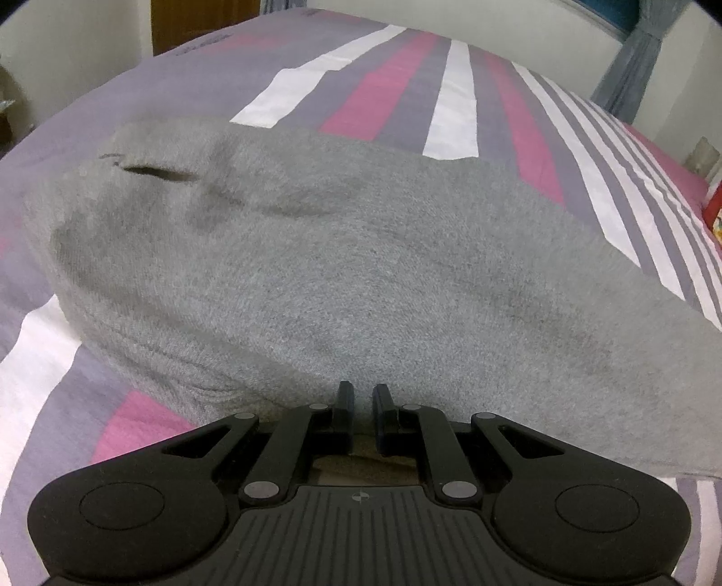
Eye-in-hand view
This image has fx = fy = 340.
Q: Could you check which is nearer to the camera, pixel (x=443, y=168) or pixel (x=452, y=366)? Return JSON.
A: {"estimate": "pixel (x=452, y=366)"}
Q: Could you check which is nearer to the camera, pixel (x=159, y=517) or pixel (x=215, y=316)? Return JSON.
A: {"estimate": "pixel (x=159, y=517)"}
Q: Could you check which is nearer to the camera, pixel (x=80, y=256) or pixel (x=226, y=448)? Return JSON.
A: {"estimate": "pixel (x=226, y=448)"}
Q: Find the distance between pixel (x=616, y=318) and the camera. (in centimetres) Return JSON.
A: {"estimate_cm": 20}
